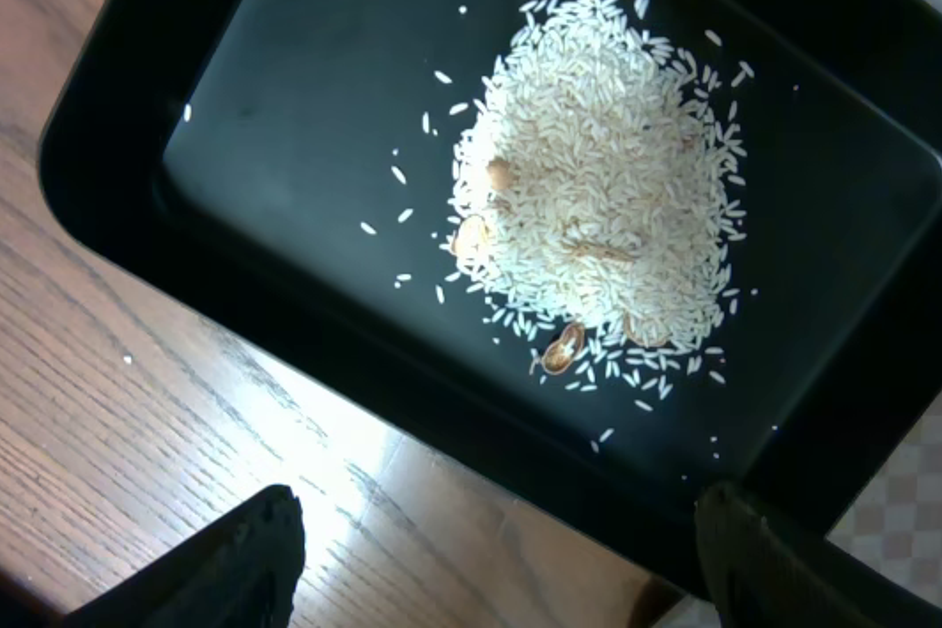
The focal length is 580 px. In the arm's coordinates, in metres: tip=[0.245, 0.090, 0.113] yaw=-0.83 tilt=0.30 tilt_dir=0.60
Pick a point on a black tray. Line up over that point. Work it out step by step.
Black tray: pixel (903, 135)
Where the gripper would land: (480, 349)
Error right in the image: about 0.152 m
Error up in the image: about 0.079 m
Image right, in the arm's axes = (cos(yaw), sin(yaw)) = (cos(-0.83), sin(-0.83)) = (0.675, -0.738)
Image up, in the arm's axes = (-sin(yaw), cos(yaw)) = (0.738, 0.675)
Move = error right * image right + error up * image up = 0.152 * (0.675, -0.738) + 0.079 * (0.738, 0.675) = (0.161, -0.059) m
Goal = tip + move = (0.245, 0.090) + (0.161, -0.059) = (0.406, 0.031) m
Distance to move = sqrt(0.161^2 + (-0.059)^2) = 0.171 m
Already lined up (within 0.02 m)? 0.171 >= 0.02, so no
